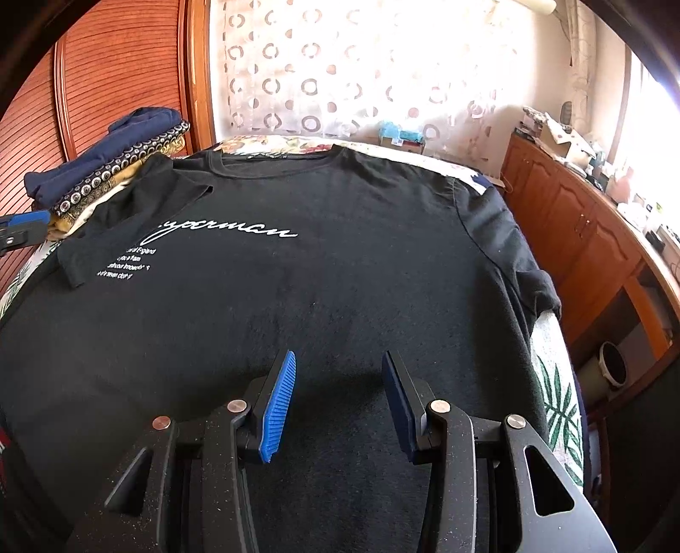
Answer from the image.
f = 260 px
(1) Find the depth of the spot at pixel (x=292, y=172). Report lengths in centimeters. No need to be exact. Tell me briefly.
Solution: The spot at pixel (x=292, y=172) sits 29 cm from the camera.
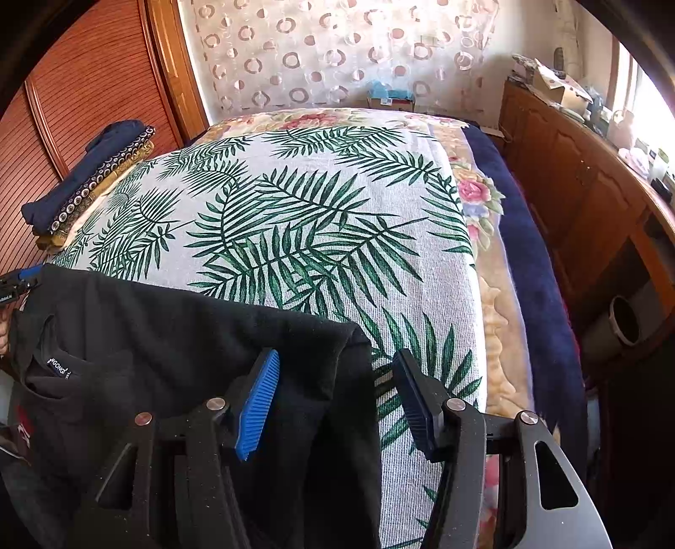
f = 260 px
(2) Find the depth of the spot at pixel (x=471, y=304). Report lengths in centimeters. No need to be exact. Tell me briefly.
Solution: The spot at pixel (x=471, y=304) sits 16 cm from the camera.
